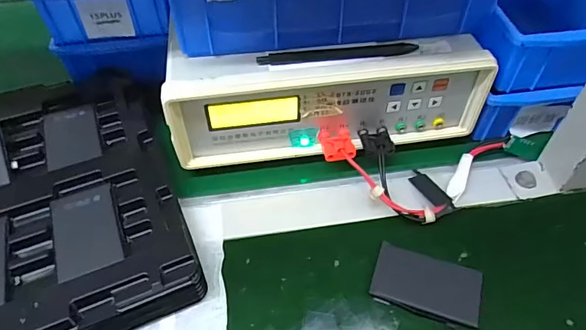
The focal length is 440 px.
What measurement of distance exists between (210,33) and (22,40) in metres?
0.342

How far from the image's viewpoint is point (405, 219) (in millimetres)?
379

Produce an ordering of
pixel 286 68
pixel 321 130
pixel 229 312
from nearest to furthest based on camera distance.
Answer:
1. pixel 229 312
2. pixel 286 68
3. pixel 321 130

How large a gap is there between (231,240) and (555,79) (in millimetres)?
311

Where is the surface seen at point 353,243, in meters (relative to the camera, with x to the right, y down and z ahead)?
(0.052, 0.067, 0.370)

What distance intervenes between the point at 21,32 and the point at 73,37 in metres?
0.164

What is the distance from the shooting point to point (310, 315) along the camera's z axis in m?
0.332

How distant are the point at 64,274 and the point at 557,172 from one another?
0.419 meters

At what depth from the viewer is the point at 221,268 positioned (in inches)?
14.06

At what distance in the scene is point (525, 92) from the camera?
39.9 cm

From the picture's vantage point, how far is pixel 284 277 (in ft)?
1.161

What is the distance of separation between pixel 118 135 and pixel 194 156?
7.5 centimetres

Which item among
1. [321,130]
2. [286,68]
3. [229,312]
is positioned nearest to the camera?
[229,312]

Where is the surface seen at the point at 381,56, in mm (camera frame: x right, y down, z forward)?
(78, -95, 379)

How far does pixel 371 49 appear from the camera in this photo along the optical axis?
38.2cm

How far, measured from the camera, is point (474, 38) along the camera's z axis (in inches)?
15.48

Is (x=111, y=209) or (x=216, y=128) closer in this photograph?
(x=111, y=209)

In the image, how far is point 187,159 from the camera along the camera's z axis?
402 millimetres

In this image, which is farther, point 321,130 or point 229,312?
point 321,130

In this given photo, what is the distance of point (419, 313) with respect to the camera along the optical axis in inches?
13.03

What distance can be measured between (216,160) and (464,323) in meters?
0.251

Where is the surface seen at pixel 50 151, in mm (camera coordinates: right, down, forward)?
(-220, -12, 395)
